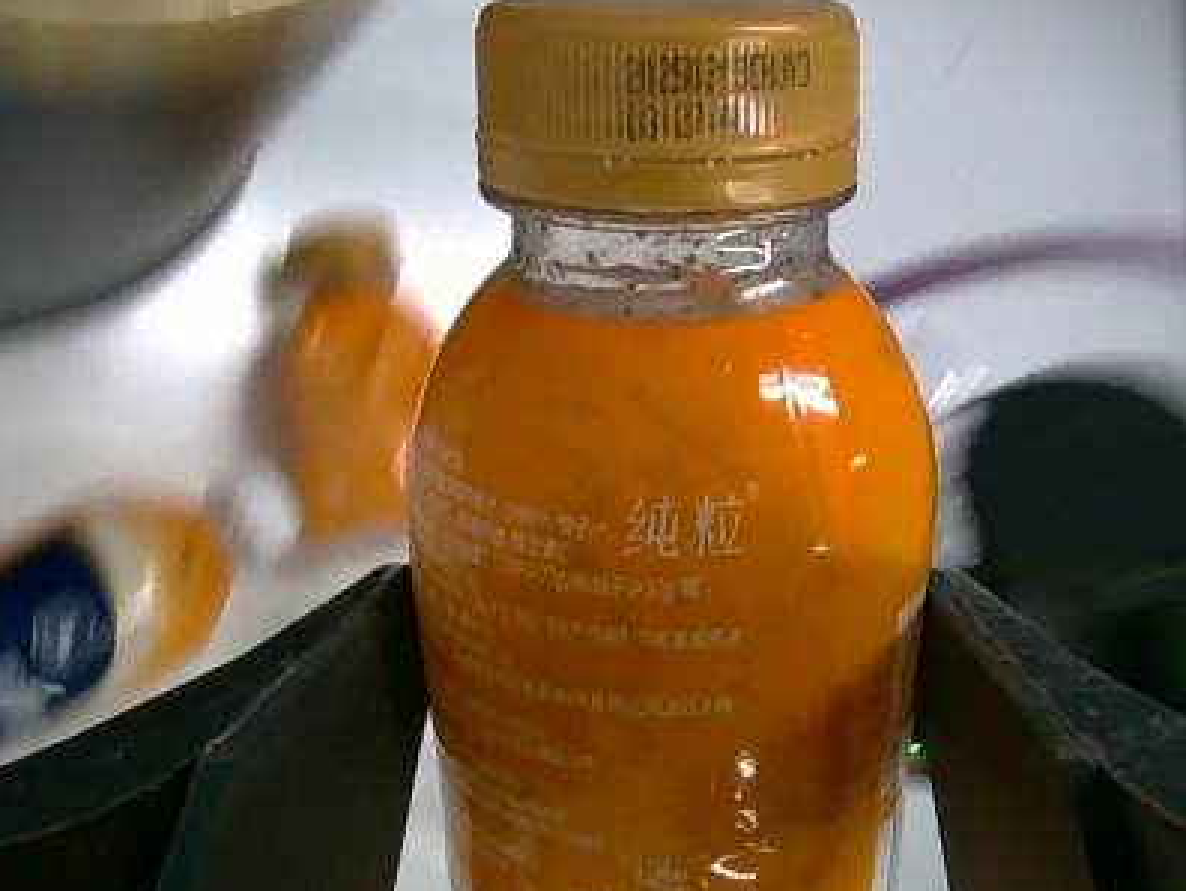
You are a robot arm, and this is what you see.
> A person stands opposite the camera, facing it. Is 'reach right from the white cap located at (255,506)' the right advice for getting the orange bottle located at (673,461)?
no
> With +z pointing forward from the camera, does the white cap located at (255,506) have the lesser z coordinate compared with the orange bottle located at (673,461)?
no
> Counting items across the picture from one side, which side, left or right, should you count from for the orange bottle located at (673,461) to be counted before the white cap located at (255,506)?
right
